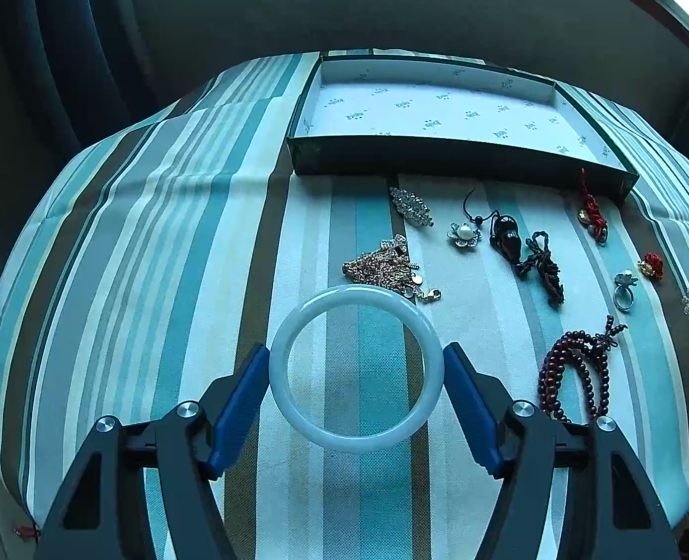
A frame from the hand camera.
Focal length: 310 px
[request] Report the depth value at the striped cloth at (x=158, y=259). (Unit: m) Round it. Reply in plain English.
[reply] Measured from the camera, the striped cloth at (x=158, y=259) is 0.20 m away.
[request] Let me check the distance from the open box at (x=456, y=157) to the striped cloth at (x=158, y=259). (Unit: m) Round it. Reply in plain English.
[reply] distance from the open box at (x=456, y=157) to the striped cloth at (x=158, y=259) is roughly 0.23 m
[request] i need the depth for the rhinestone brooch at (x=411, y=205)
(Unit: m) Round it. Reply in plain English.
[reply] The rhinestone brooch at (x=411, y=205) is at a depth of 0.20 m.
[request] At what distance from the camera does the longer red knotted charm at (x=591, y=216) appear? (Unit: m) Round it. Reply in plain English.
[reply] The longer red knotted charm at (x=591, y=216) lies at roughly 0.19 m from the camera.
[request] Seen from the camera, which is farther off, the open box at (x=456, y=157) or pixel (x=579, y=126)? Reply in plain English.
[reply] Between the open box at (x=456, y=157) and pixel (x=579, y=126), the greater distance from the camera belongs to pixel (x=579, y=126).
[request] What's the z-distance of the small pearl flower pin at (x=465, y=235) from the camera? (Unit: m) Round it. Reply in plain English.
[reply] The range from the camera to the small pearl flower pin at (x=465, y=235) is 0.18 m.
